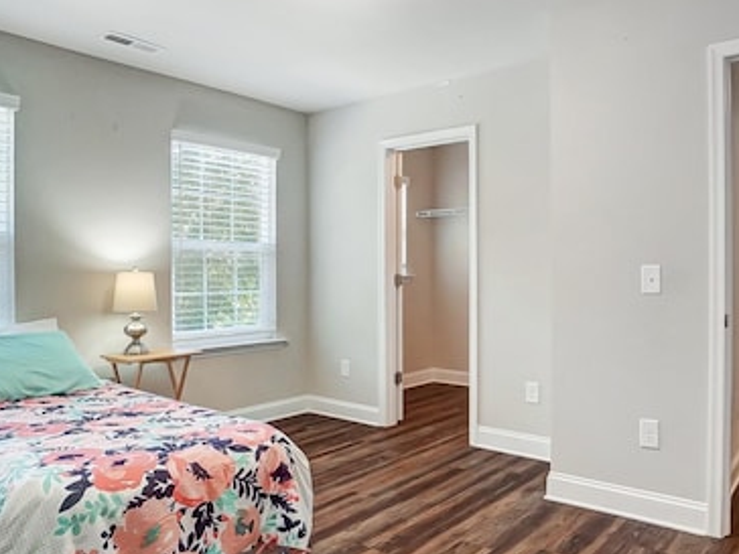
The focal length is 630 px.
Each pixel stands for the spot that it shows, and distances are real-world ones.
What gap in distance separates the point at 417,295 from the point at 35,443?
15.2 feet

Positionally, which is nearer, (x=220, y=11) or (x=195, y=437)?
(x=195, y=437)

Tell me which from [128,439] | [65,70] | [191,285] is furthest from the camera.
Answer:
[191,285]

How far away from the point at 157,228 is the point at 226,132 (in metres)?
0.90

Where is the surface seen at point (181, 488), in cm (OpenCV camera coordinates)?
(-62, 70, 214)

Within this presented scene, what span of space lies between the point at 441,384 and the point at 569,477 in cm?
342

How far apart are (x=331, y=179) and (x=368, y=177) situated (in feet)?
1.30

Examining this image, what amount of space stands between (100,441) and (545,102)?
121 inches

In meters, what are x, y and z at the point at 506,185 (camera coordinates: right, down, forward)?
(0.90, -0.60, 4.09)

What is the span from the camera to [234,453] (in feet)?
7.68

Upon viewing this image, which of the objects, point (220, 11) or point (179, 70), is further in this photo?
point (179, 70)

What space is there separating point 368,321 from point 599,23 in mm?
2677

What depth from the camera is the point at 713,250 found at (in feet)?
8.69

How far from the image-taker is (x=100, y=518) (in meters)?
1.97

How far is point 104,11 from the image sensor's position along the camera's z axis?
330 centimetres

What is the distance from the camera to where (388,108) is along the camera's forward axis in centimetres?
472

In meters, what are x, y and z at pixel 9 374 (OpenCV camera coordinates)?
(-1.64, 0.45, 3.04)

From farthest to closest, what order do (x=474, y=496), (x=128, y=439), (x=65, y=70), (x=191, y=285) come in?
(x=191, y=285)
(x=65, y=70)
(x=474, y=496)
(x=128, y=439)

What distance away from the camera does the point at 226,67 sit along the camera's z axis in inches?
165

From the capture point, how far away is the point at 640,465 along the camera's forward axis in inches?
113

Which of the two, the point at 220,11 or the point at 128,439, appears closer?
the point at 128,439

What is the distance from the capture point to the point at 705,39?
267cm

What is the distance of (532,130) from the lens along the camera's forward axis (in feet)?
12.9
